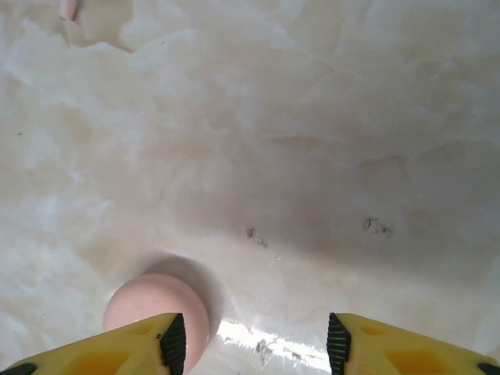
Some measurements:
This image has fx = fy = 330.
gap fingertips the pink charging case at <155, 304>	0.071 m
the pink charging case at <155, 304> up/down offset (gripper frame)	down by 0.032 m
